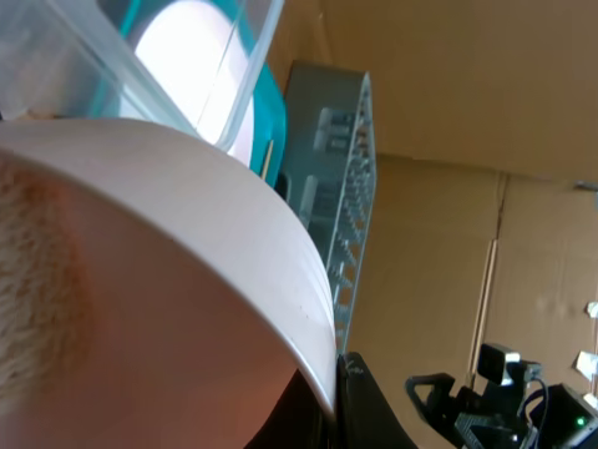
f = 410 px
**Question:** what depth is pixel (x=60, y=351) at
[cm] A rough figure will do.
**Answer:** 13 cm

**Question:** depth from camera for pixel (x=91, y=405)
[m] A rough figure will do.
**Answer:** 0.13 m

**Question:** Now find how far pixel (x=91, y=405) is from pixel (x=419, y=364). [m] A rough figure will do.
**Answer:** 1.11 m

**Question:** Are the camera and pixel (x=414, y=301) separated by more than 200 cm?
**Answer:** No

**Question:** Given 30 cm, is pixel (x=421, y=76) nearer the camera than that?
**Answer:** No

